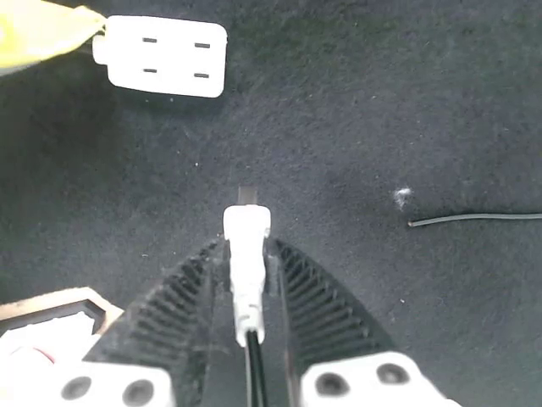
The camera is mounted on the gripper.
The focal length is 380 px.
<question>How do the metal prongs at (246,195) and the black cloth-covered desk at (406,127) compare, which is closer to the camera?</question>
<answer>The metal prongs.</answer>
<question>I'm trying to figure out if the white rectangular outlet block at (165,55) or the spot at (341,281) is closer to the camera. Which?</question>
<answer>The white rectangular outlet block at (165,55).</answer>
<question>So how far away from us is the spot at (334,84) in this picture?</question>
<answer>7.4 inches.</answer>
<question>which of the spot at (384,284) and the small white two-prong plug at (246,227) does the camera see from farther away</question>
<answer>The spot at (384,284).</answer>
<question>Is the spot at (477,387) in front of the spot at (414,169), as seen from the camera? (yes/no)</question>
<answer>No.</answer>
